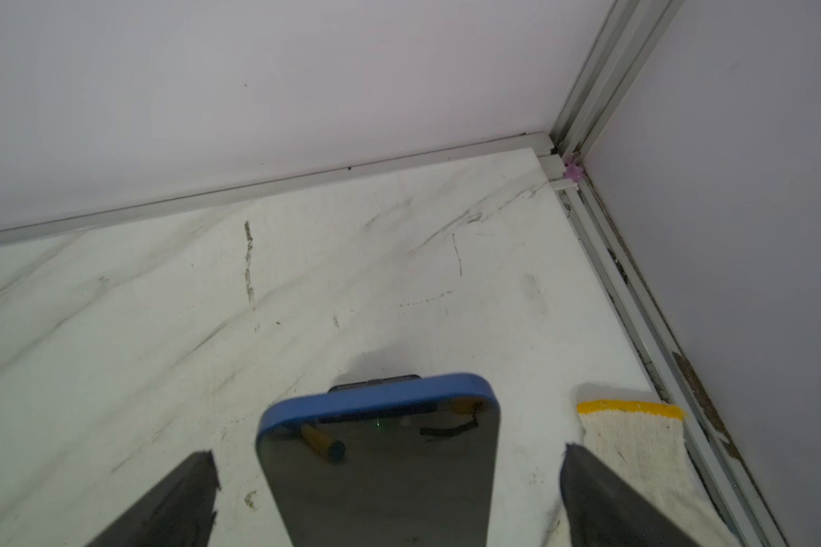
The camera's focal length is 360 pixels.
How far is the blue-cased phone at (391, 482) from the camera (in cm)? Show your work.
Real size: about 7.2 cm
Endpoints: (267, 482), (493, 482)
Apparent size = 493 - 267 = 226 px
Depth = focal length * real size / apparent size = 360 * 7.2 / 226 = 11.5 cm
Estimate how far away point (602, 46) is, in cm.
30.1
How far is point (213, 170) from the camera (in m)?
0.335
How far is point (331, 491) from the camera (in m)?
0.112
